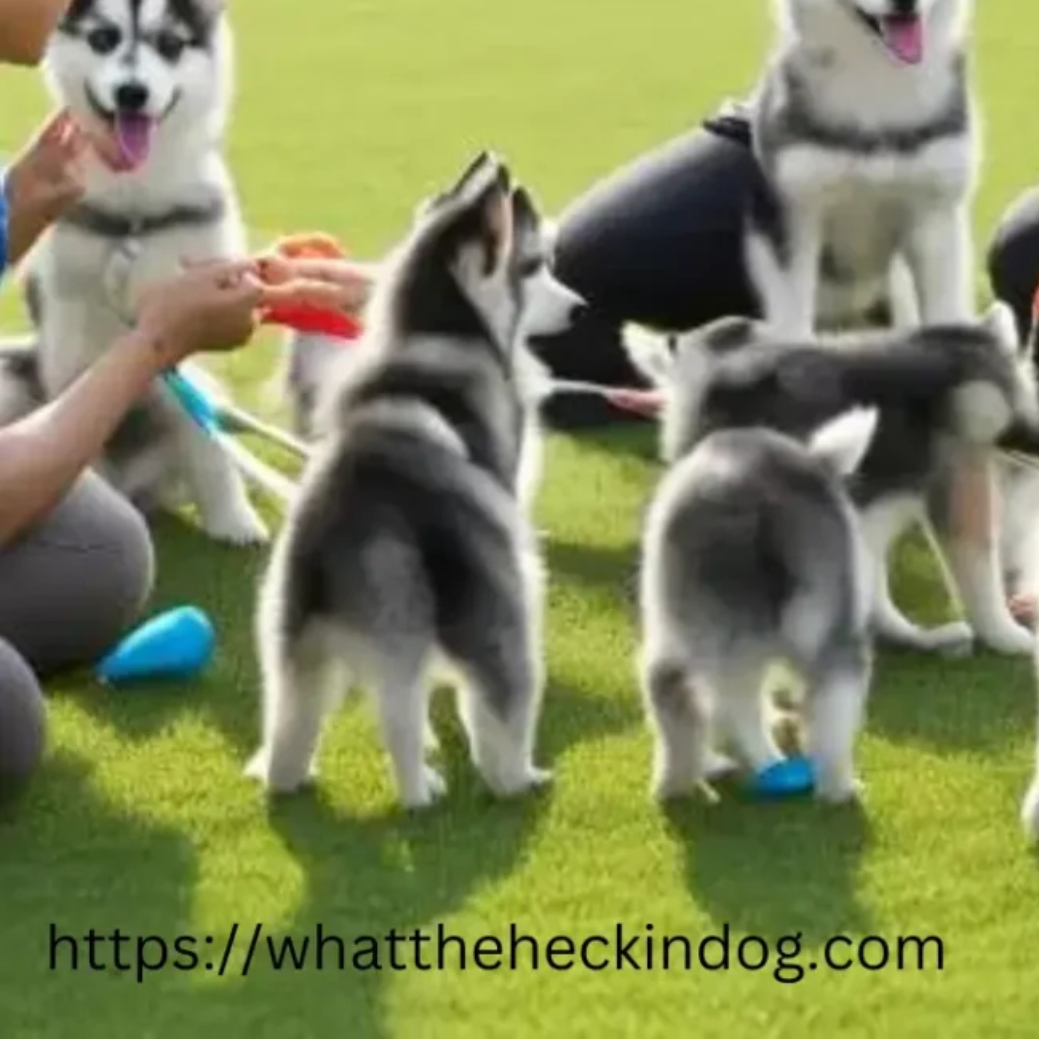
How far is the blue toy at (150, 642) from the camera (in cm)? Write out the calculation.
Endpoints: (97, 674), (214, 630)
Real size ≈ 17.5 cm
Size in pixels = √((214 − 97)² + (674 − 630)²) = 125 px
Focal length ≈ 6410 px
Depth = focal length × real size ÷ size in pixels = 6410 × 17.5 ÷ 125 = 897.4 cm
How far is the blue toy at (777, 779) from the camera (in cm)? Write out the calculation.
Endpoints: (747, 785), (813, 772)
Real size ≈ 8.3 cm
Size in pixels = √((813 − 747)² + (785 − 772)²) = 67 px
Depth = focal length × real size ÷ size in pixels = 6410 × 8.3 ÷ 67 = 794.1 cm
